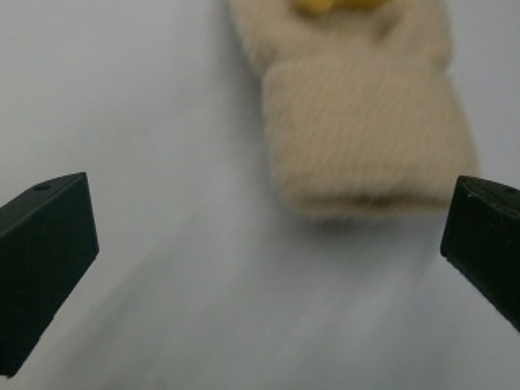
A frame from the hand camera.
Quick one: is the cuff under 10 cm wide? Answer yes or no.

Yes.

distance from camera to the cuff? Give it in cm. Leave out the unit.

11.0

